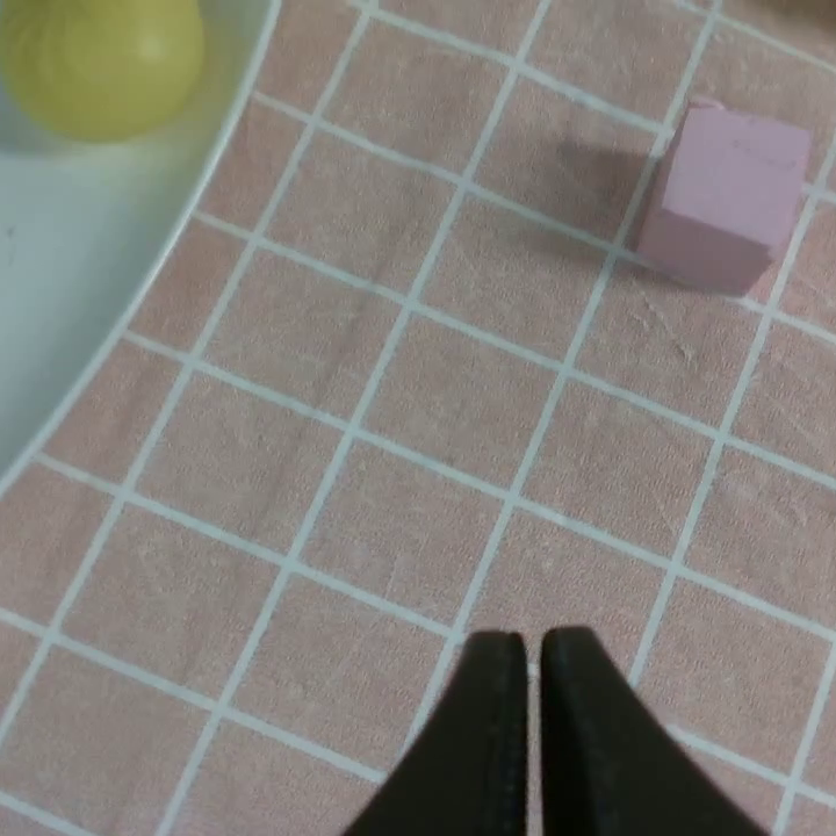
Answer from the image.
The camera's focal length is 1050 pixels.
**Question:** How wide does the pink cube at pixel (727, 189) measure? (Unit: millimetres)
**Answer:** Best guess: 37 mm.

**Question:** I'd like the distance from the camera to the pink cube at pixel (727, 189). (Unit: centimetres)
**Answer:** About 27.4 cm.

